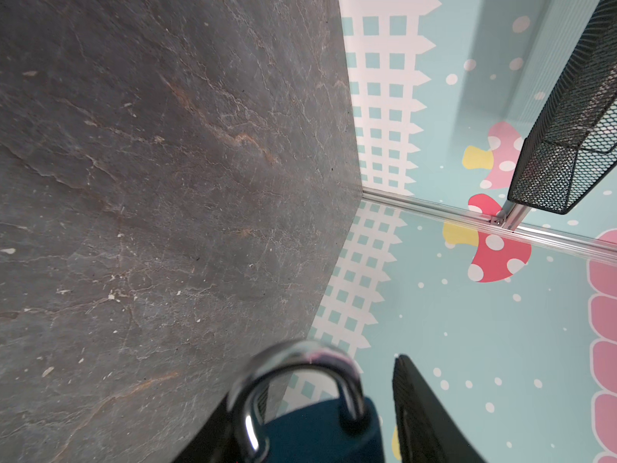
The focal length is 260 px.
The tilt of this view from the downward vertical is 66 deg.
